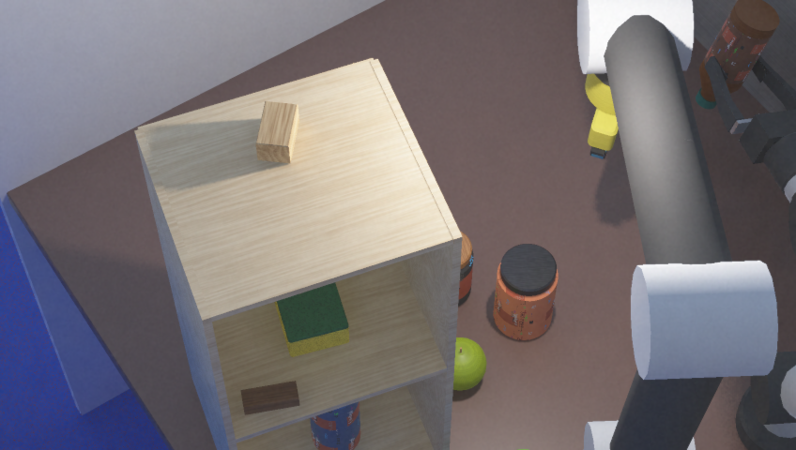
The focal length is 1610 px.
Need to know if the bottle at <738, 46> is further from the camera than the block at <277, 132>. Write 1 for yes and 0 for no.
1
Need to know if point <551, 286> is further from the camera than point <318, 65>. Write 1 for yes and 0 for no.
0
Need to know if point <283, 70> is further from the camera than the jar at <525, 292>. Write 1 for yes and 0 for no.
1
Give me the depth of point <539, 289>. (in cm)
About 196 cm.
